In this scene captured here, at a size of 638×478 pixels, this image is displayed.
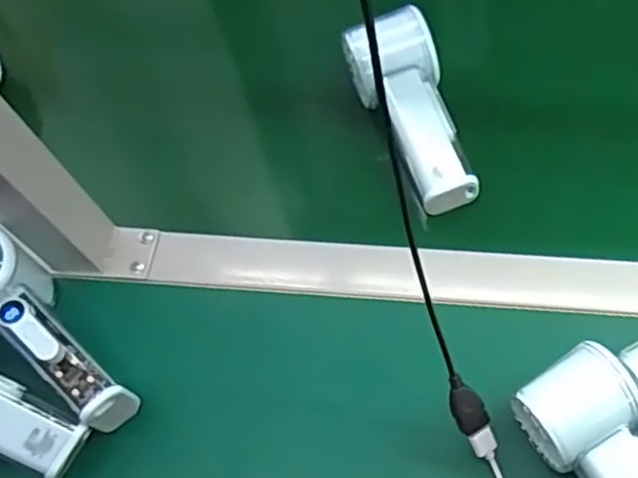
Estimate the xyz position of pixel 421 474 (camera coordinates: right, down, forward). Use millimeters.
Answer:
(62, 144, 398)

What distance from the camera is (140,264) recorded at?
52.1 cm

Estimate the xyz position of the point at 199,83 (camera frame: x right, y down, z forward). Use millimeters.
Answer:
(-166, -222, 1164)

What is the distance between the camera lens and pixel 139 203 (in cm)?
122.2

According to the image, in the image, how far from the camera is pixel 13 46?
944 mm

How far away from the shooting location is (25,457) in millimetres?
424

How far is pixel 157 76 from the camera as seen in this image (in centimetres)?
112.0

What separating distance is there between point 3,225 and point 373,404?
0.852ft

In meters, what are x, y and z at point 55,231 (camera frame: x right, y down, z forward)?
(-0.164, 0.001, 0.496)

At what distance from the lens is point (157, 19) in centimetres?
107.0

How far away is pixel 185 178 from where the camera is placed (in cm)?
124.6

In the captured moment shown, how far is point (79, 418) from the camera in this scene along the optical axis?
1.402ft

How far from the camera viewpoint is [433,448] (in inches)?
15.83
